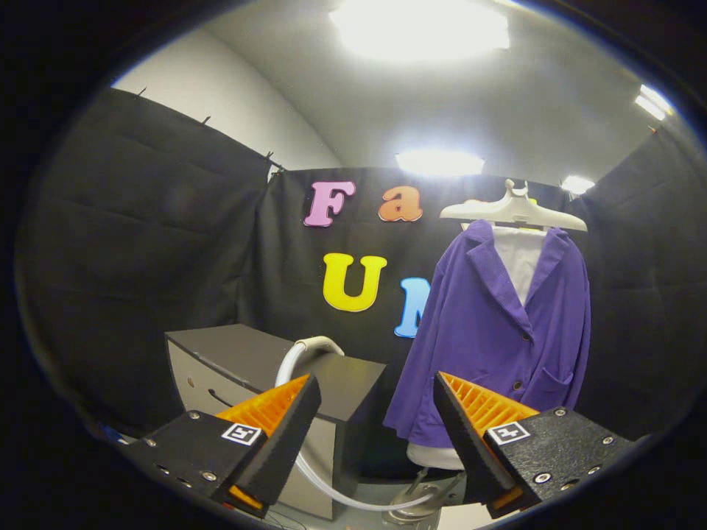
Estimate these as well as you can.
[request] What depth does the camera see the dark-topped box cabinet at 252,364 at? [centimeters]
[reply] 45.9cm
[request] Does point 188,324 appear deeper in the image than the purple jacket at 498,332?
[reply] yes
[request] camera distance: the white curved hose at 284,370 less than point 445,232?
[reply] yes
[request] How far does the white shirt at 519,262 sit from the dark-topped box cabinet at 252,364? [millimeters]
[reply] 645mm
